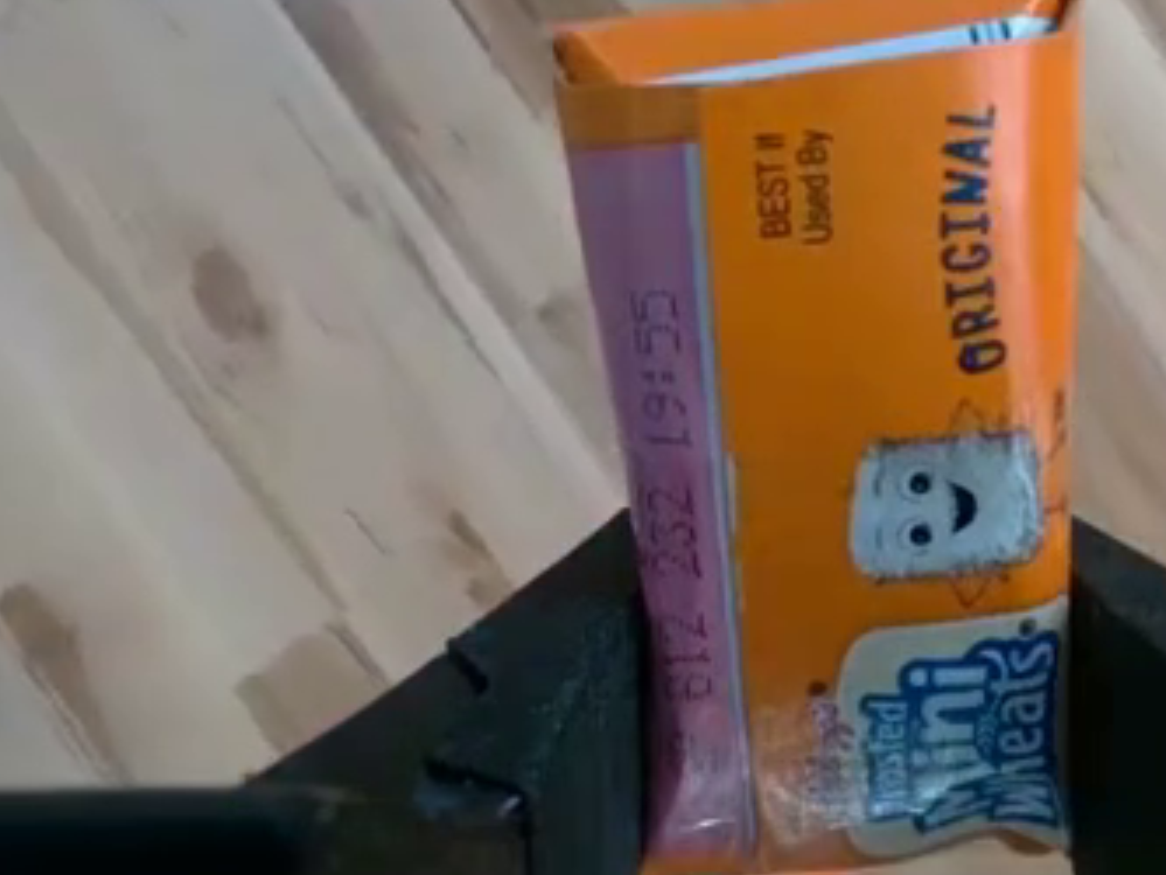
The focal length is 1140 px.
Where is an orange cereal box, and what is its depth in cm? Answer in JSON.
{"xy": [817, 131], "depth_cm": 7.6}
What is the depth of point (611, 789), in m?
0.078
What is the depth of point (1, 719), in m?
0.347
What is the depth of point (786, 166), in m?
0.077
